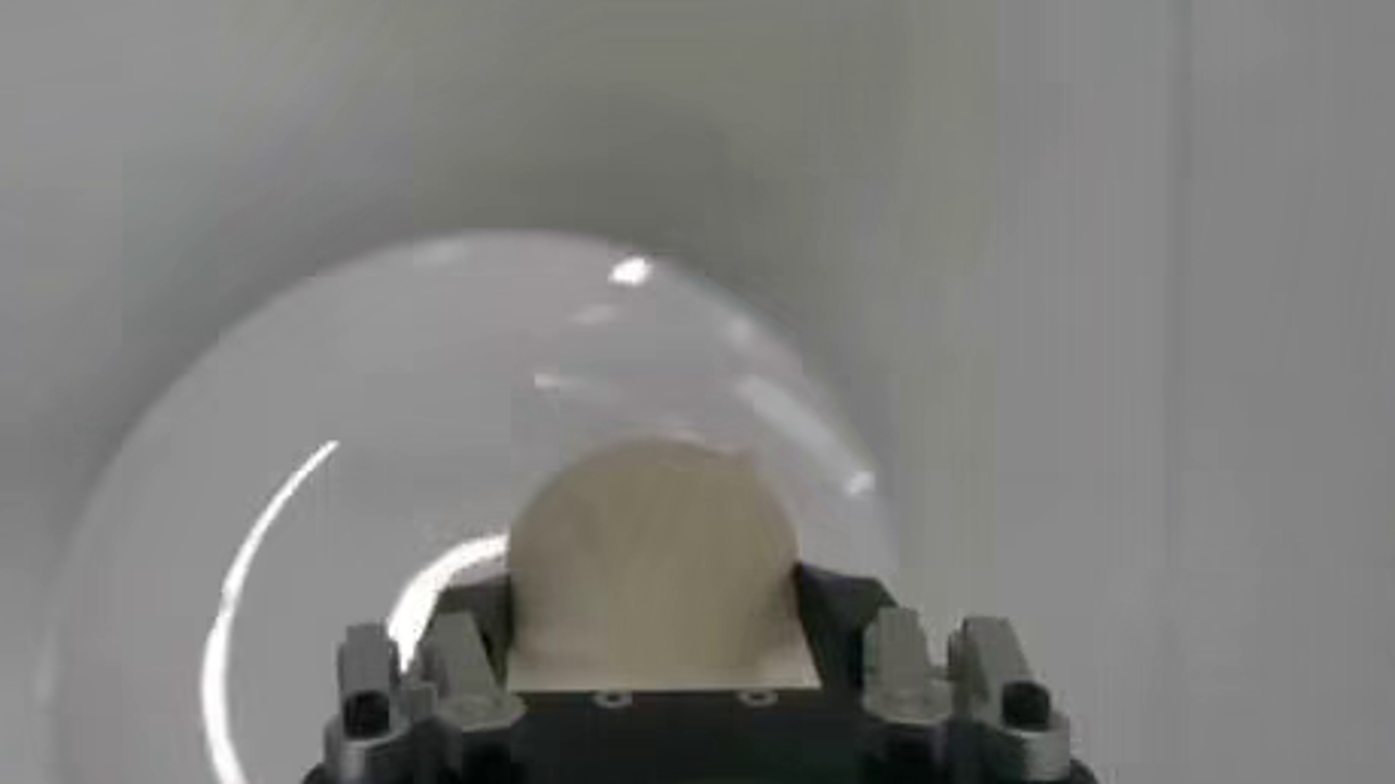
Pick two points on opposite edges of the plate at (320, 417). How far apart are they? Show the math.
Physical size ≈ 28.2 cm
Edge pixels: (60, 720), (779, 337)
Size in pixels = √((779 - 60)² + (720 - 337)²) = 815 px
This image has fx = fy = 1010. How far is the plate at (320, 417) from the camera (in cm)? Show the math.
Distance from the camera = focal length · physical size / size in pixels = 1010 · 28.2 / 815 = 34.9 cm
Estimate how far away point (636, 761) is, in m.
0.149
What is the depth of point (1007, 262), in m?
0.446
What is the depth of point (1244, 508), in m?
0.480
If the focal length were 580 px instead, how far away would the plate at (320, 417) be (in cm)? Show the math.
Distance from the camera = focal length · physical size / size in pixels = 580 · 28.2 / 815 = 20.1 cm
